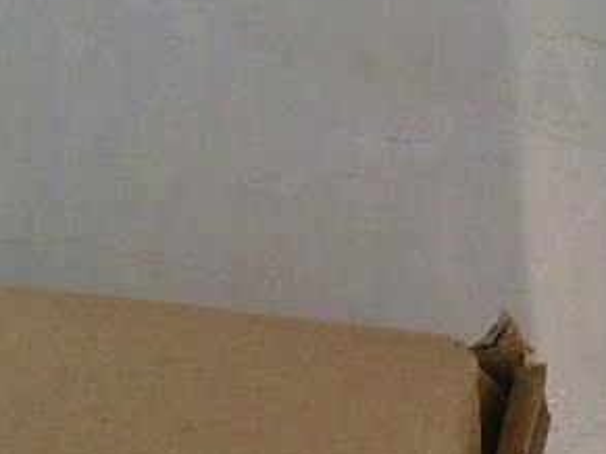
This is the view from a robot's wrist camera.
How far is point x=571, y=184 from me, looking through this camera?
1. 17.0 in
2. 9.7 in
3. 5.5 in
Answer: 2
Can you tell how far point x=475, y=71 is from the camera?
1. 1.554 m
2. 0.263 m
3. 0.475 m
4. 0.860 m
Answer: 2
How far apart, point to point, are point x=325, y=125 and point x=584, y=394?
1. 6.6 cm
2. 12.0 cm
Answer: 2
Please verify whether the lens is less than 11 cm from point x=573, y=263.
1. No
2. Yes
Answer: 1
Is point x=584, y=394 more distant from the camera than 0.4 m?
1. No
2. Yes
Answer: 1
